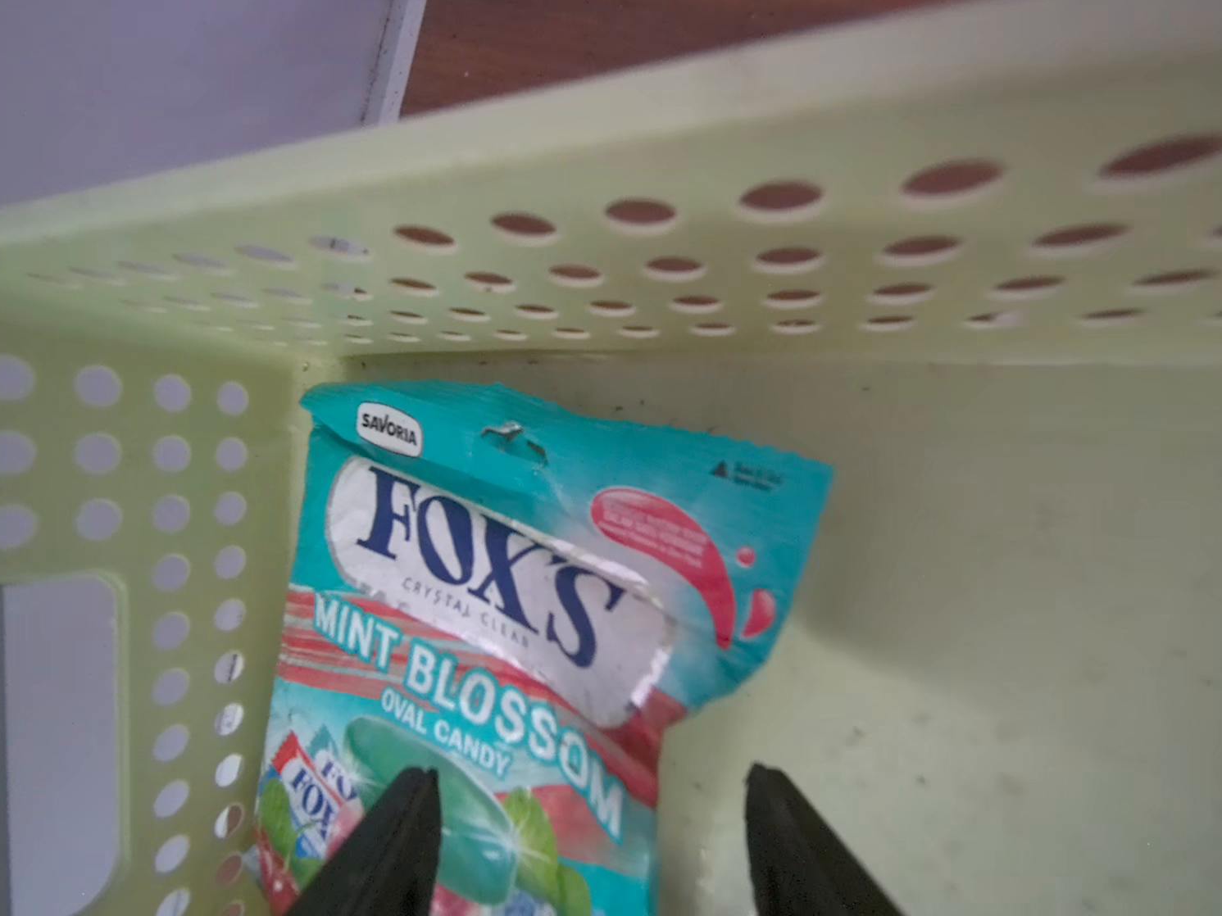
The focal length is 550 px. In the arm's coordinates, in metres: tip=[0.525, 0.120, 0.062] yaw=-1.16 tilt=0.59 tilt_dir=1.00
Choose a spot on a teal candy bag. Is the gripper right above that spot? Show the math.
Teal candy bag: pixel (479, 580)
Going straight down, the gripper lands at: (611, 727)
Gap right in the picture ≈ -0.031 m
Gap up in the picture ≈ 0.026 m
Picture right, in the arm's axes = (cos(yaw), sin(yaw)) = (cos(-1.16), sin(-1.16)) = (0.399, -0.917)
Picture up, in the arm's axes = (-sin(yaw), cos(yaw)) = (0.917, 0.399)
Move = gap right * picture right + gap up * picture up = -0.031 * (0.399, -0.917) + 0.026 * (0.917, 0.399) = (0.011, 0.039) m
New position = tip + move = (0.525, 0.120) + (0.011, 0.039) = (0.536, 0.159) m
Distance to move = sqrt(0.011^2 + 0.039^2) = 0.041 m
Lined up (within 0.02 m)? 0.041 >= 0.02, so no
